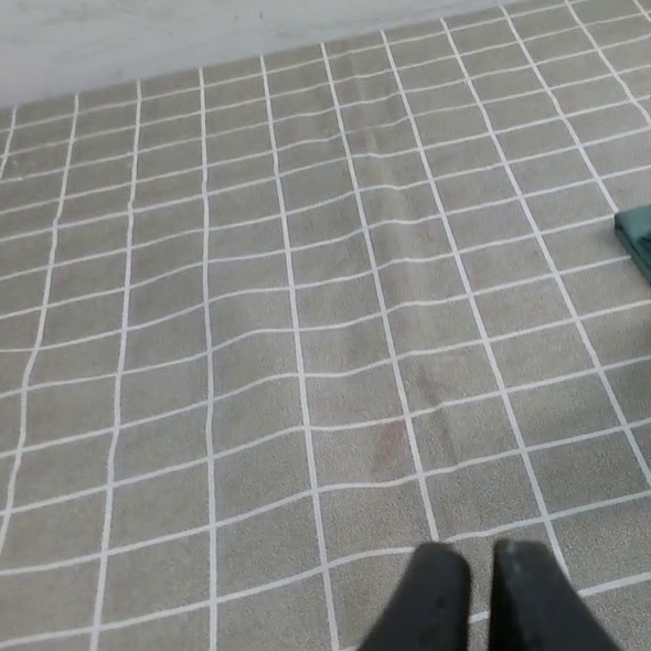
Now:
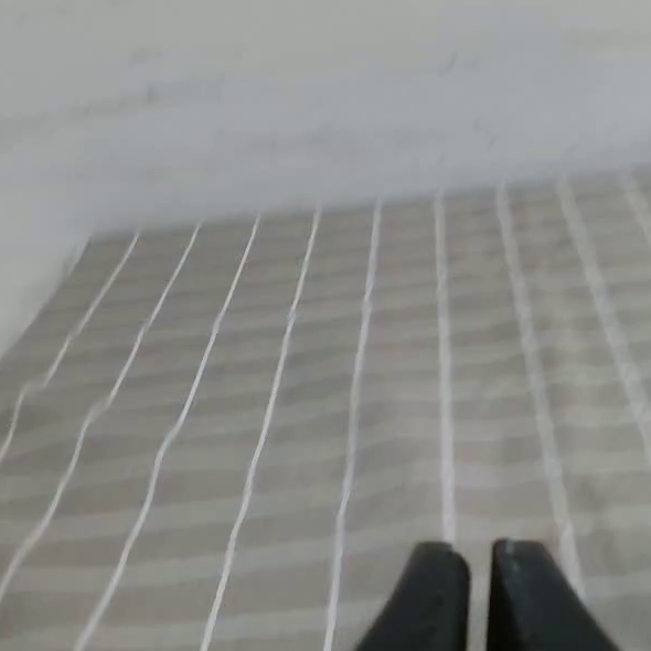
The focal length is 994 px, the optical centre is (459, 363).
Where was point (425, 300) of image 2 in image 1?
[261, 180]
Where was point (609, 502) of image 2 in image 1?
[444, 391]
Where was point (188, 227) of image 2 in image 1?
[4, 112]
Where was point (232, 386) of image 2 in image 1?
[82, 296]
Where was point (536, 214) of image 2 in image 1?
[361, 75]
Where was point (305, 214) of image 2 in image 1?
[125, 88]
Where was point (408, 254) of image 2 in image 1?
[238, 130]
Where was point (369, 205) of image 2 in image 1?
[191, 74]
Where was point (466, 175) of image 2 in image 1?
[287, 30]
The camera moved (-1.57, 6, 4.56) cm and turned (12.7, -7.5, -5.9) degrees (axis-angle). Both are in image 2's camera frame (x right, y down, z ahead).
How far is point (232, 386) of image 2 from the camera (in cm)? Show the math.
Match in image 1: (82, 296)
Lens distortion: small
With the camera's turn undone = (82, 296) rotated by (-12.7, 7.5, 5.9) degrees = (220, 485)
Parallax in y = 485 - 386 = 99 px
Pixels from centre = 485 - 363 = 122 px
Depth = (focal length * move down - pixels from centre * move ahead) / parallax = (994 * 6 - 122 * 4.56) / 99 = (5964 - 556.32) / 99 = 5407.68 / 99 = 54.6 cm
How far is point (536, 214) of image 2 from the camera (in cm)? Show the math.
Match in image 1: (361, 75)
Lens distortion: small
With the camera's turn undone = (361, 75) rotated by (-12.7, 7.5, 5.9) degrees = (511, 302)
Parallax in y = 302 - 214 = 88 px
Pixels from centre = 302 - 363 = -61 px
Depth = (focal length * move down - pixels from centre * move ahead) / parallax = (994 * 6 - (-61) * 4.56) / 88 = (5964 - (-278.16)) / 88 = 6242.16 / 88 = 70.9 cm
